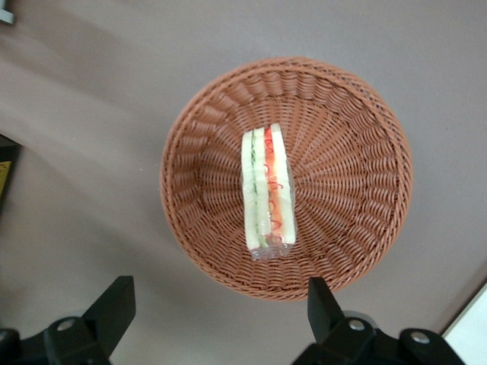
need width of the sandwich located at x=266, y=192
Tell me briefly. The true width of the sandwich located at x=266, y=192 is 5.3 cm.
